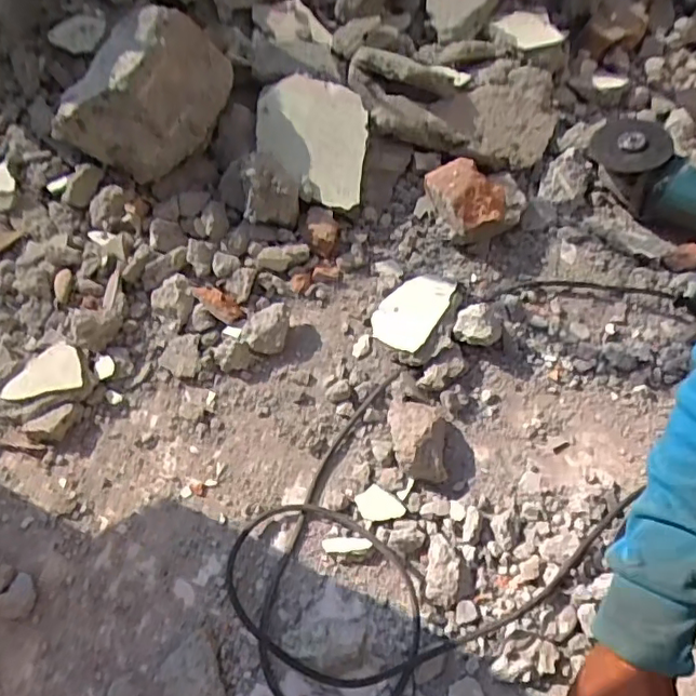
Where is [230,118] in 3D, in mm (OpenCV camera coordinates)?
(-145, -284, 747)

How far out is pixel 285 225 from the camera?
715 millimetres

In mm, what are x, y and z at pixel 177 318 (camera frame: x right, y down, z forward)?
(-188, -33, 668)

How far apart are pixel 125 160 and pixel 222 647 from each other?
1.734ft

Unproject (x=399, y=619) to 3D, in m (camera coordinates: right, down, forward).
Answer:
(0.046, 0.245, 0.544)

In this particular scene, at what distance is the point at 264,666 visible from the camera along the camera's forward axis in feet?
1.74

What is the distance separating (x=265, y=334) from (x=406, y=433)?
7.42 inches

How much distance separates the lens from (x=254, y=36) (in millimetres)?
811

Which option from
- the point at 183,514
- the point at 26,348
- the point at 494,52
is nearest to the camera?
the point at 183,514

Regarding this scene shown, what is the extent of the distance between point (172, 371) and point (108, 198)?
0.23m

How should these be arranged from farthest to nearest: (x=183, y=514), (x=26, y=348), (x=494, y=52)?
(x=494, y=52) > (x=26, y=348) > (x=183, y=514)

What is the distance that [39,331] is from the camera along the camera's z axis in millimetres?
682

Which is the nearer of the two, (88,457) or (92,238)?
(88,457)

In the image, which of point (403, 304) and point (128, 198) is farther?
point (128, 198)

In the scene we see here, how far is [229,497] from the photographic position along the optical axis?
1.972 ft

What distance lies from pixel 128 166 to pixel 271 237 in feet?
0.61

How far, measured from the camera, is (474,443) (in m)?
0.62

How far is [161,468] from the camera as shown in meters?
0.62

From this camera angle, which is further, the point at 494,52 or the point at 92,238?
the point at 494,52

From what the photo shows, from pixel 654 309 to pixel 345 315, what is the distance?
34.3 cm

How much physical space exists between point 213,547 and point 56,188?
1.541 feet

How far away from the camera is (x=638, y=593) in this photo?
0.41 meters

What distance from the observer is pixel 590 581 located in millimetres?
543
